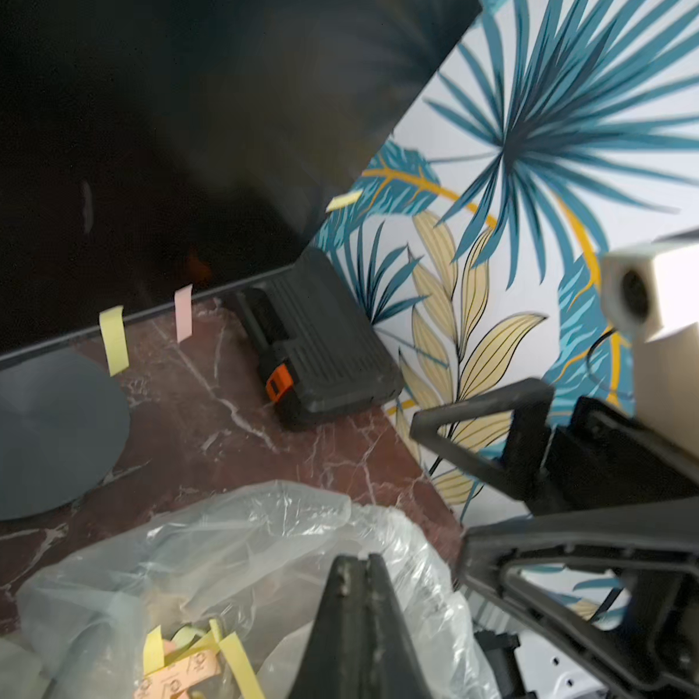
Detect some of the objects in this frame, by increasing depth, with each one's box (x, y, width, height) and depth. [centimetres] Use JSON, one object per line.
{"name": "clear plastic bag", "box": [17, 482, 482, 217], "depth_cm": 25.1}
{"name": "yellow sticky note", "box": [99, 306, 30, 69], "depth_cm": 34.1}
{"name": "pink sticky note", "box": [174, 284, 18, 59], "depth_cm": 39.4}
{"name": "black plastic case", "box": [229, 247, 174, 182], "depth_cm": 65.2}

